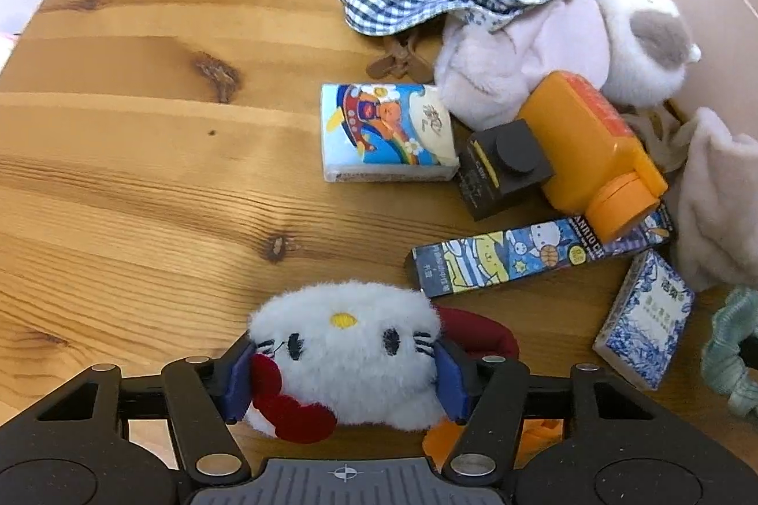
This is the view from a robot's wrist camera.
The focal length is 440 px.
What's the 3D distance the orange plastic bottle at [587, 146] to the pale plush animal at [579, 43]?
6.8 centimetres
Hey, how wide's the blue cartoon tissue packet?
6.6 centimetres
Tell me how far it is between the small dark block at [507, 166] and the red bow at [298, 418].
13.7 centimetres
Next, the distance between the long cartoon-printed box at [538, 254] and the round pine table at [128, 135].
23.0 centimetres
